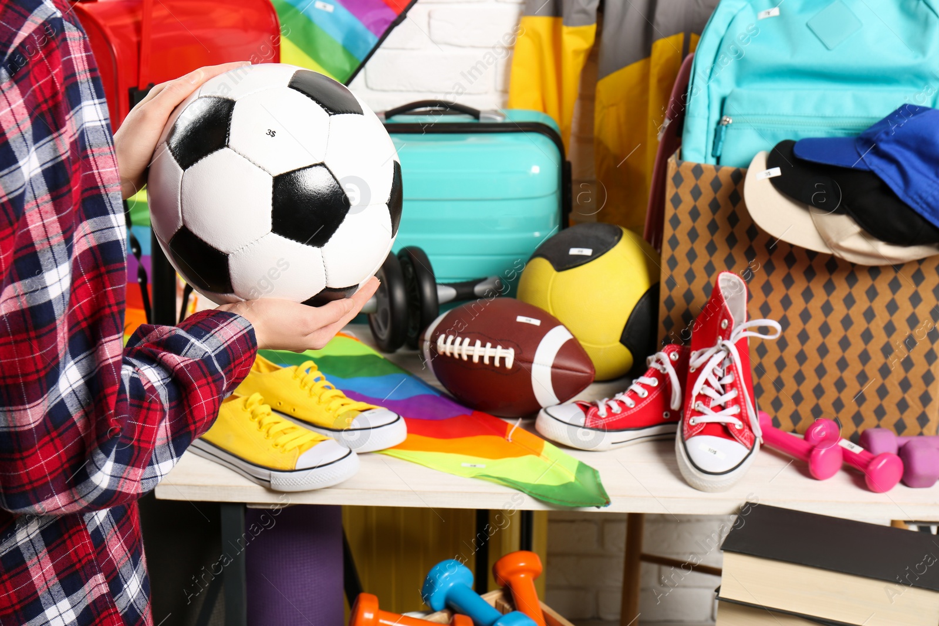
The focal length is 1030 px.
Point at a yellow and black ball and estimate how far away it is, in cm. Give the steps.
Position in the image: (599, 293)
Endpoints: (560, 233), (644, 370)
Span in the image = sqrt((644 - 560)**2 + (370 - 233)**2) = 161 px
True span ~ 19.7 cm
Distance = focal length * true span / span in the image = 1030 * 19.7 / 161 = 126.0 cm
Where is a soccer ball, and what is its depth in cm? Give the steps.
Position in the image: (275, 188)
Endpoints: (151, 167), (399, 208)
Span in the image = sqrt((399 - 151)**2 + (208 - 167)**2) = 251 px
True span ~ 22.4 cm
Distance = focal length * true span / span in the image = 1030 * 22.4 / 251 = 91.9 cm
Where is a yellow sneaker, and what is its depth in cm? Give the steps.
Position in the image: (324, 406)
Endpoints: (251, 372), (403, 440)
Span in the image = sqrt((403 - 251)**2 + (440 - 372)**2) = 167 px
True span ~ 18.3 cm
Distance = focal length * true span / span in the image = 1030 * 18.3 / 167 = 112.9 cm
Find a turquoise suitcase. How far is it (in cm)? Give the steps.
Position in the image: (479, 187)
Endpoints: (409, 104), (533, 250)
Span in the image = sqrt((533 - 409)**2 + (250 - 104)**2) = 192 px
True span ~ 26.4 cm
Distance = focal length * true span / span in the image = 1030 * 26.4 / 192 = 141.6 cm
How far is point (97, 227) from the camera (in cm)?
73.7
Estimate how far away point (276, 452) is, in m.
1.047
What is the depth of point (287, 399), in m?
1.140
